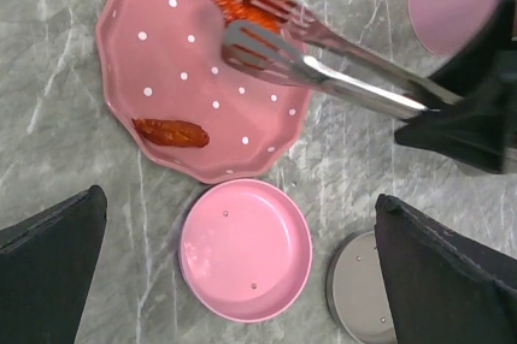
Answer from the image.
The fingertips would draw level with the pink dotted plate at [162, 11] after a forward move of 241mm.
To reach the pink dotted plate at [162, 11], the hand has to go left.
